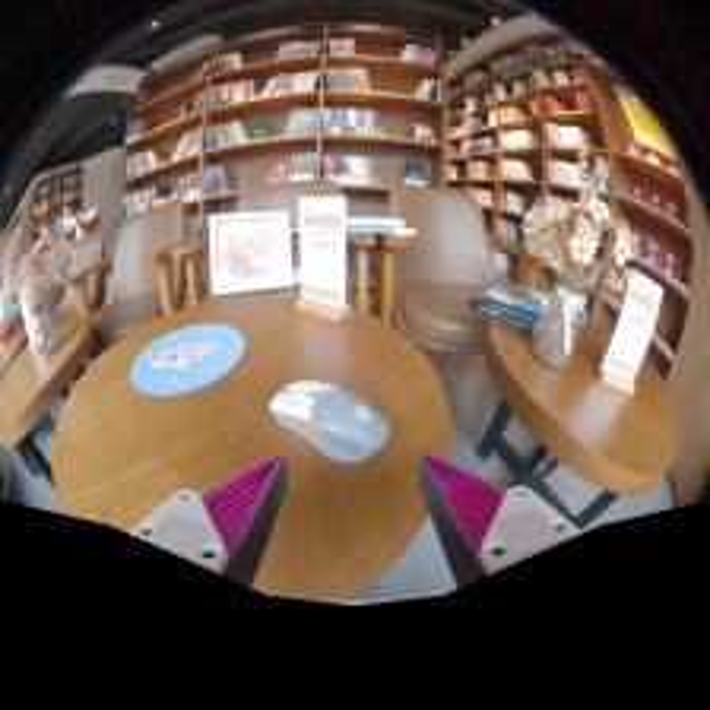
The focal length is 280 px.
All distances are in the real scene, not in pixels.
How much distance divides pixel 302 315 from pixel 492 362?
352 mm

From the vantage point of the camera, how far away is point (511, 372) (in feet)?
1.239

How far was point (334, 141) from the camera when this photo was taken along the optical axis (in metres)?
1.533

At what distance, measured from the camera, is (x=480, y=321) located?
0.748 meters

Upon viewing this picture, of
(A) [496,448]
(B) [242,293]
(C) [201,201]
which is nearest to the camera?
(A) [496,448]

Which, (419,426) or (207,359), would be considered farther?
(207,359)

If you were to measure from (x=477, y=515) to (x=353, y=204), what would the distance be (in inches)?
87.52

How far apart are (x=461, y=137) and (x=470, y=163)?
19.82 inches

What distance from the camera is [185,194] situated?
1576mm

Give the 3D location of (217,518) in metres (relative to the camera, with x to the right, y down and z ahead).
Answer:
(-0.052, 0.061, 0.080)

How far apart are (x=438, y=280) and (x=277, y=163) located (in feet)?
5.385

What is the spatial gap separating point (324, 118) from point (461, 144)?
2628mm

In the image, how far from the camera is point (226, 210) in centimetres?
185.4

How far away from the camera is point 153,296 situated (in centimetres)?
90.9

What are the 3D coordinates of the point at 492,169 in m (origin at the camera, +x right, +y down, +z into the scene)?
(1.639, -2.198, 2.439)

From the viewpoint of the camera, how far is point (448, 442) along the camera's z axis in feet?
0.880

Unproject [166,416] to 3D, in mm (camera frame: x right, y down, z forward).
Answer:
(-226, 75, 269)

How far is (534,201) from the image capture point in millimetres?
1950

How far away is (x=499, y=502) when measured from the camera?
0.088m

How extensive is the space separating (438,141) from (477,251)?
3.930ft

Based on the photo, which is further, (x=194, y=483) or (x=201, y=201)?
(x=201, y=201)

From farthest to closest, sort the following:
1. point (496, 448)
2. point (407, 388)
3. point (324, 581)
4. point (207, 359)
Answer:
point (496, 448) → point (207, 359) → point (407, 388) → point (324, 581)

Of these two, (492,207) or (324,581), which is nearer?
(324,581)
